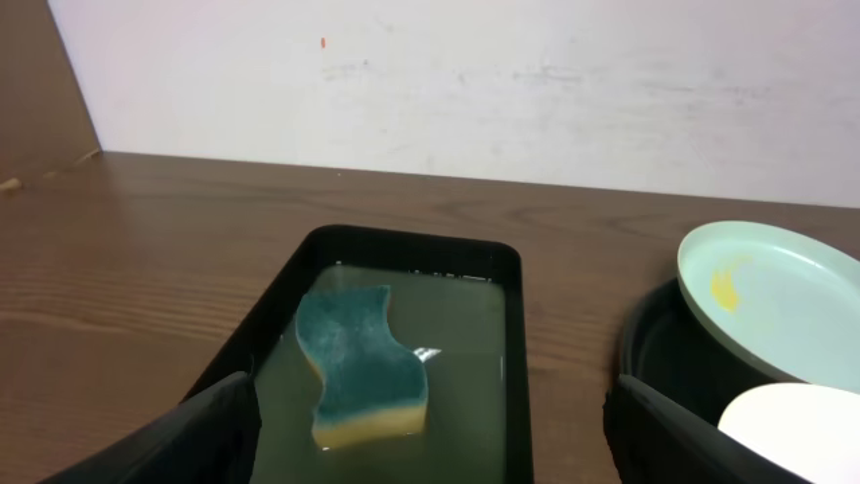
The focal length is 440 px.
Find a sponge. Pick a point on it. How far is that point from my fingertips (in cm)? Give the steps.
Where the fingertips would meet: at (429, 398), depth ≈ 9.5 cm
Sponge: at (371, 408), depth ≈ 24.7 cm
Forward = object depth - fingertip depth = 24.7 - 9.5 = 15.2 cm
Right of the fingertips ≈ -3.5 cm
Down from the fingertips ≈ 6.0 cm
Distance = sqrt(forward^2 + right^2 + down^2) = sqrt(15.2^2 + (-3.5)^2 + 6.0^2) = 16.7 cm
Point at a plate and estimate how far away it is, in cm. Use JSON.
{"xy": [769, 281], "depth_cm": 38.2}
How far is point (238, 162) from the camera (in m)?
0.62
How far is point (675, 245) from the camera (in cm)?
47.6
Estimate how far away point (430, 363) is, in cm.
31.2
